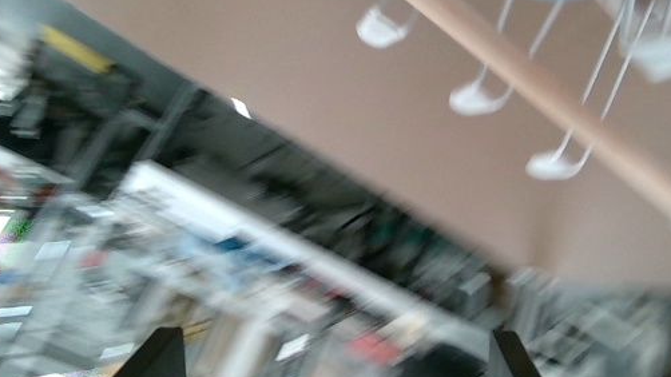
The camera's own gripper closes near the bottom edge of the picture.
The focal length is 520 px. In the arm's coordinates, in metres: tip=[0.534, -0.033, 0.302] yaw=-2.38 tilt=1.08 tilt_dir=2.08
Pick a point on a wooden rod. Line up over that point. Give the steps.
Wooden rod: pixel (513, 67)
Where the gripper would land: (467, 55)
Gap right in the image: about 0.019 m
Gap up in the image: about -0.002 m
Image right, in the arm's axes = (cos(yaw), sin(yaw)) = (cos(-2.38), sin(-2.38)) = (-0.724, -0.690)
Image up, in the arm's axes = (-sin(yaw), cos(yaw)) = (0.690, -0.724)
Move = gap right * image right + gap up * image up = 0.019 * (-0.724, -0.690) + (-0.002) * (0.690, -0.724) = (-0.015, -0.012) m
Goal = tip + move = (0.534, -0.033) + (-0.015, -0.012) = (0.519, -0.045) m
Length of the move = sqrt((-0.015)^2 + (-0.012)^2) = 0.019 m
Lined up before the move (within 0.02 m)? 0.019 < 0.02, so yes
